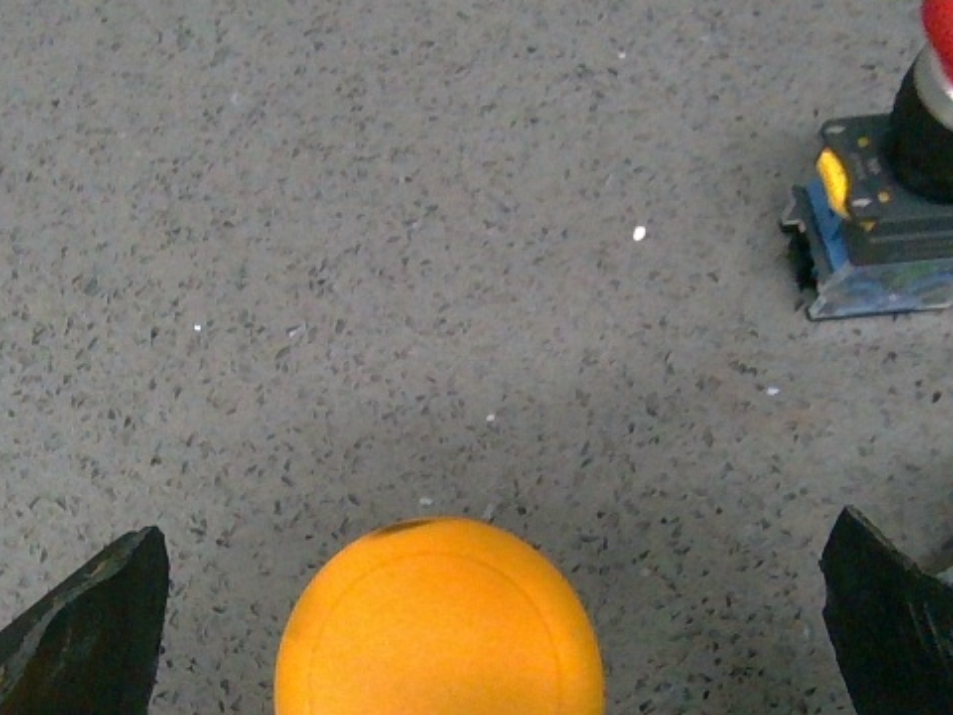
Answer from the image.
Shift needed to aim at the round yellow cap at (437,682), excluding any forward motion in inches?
left 0.2 inches, down 0.1 inches
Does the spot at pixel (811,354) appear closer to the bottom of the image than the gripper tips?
no
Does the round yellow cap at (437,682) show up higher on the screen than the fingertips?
no
